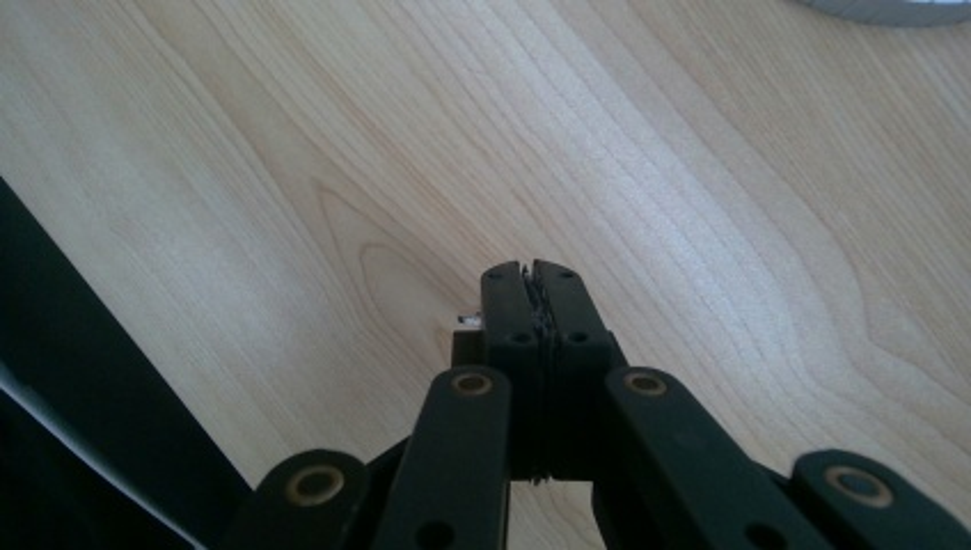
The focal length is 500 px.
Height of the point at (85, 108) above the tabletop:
0.0 cm
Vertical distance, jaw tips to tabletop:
7.6 cm
